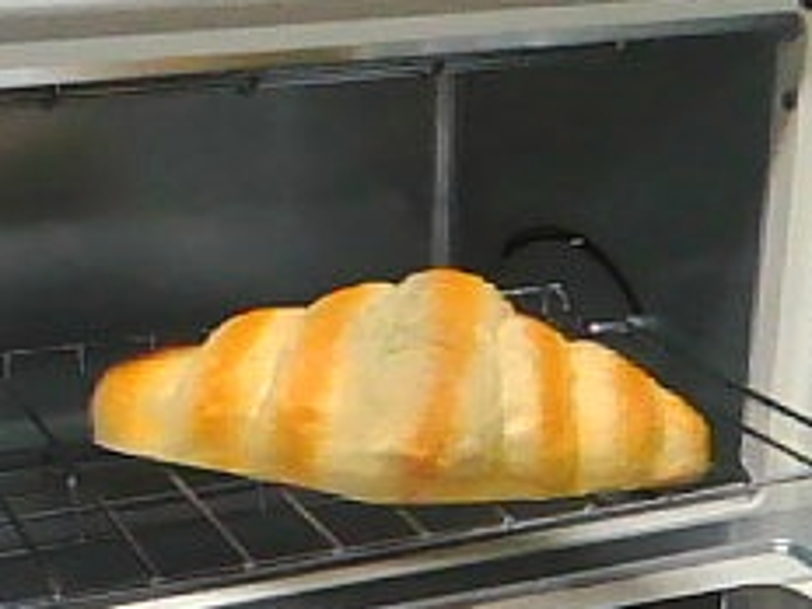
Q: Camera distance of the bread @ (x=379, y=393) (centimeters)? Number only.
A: 41.0
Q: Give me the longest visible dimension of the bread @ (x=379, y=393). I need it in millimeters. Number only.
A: 143
